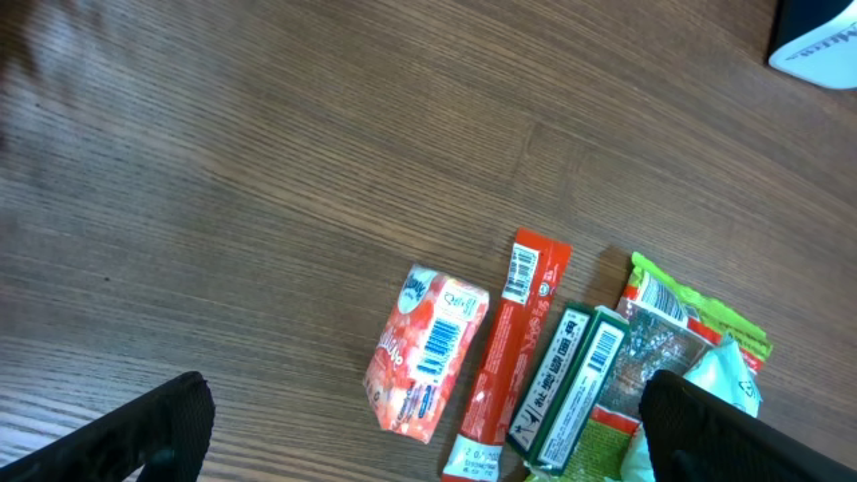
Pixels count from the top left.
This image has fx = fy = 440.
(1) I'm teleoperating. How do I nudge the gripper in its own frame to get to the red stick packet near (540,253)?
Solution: 6.5 cm right, then 4.6 cm down, then 15.4 cm forward
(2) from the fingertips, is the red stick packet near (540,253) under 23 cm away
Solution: yes
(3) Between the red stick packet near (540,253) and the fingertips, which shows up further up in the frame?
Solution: the red stick packet near (540,253)
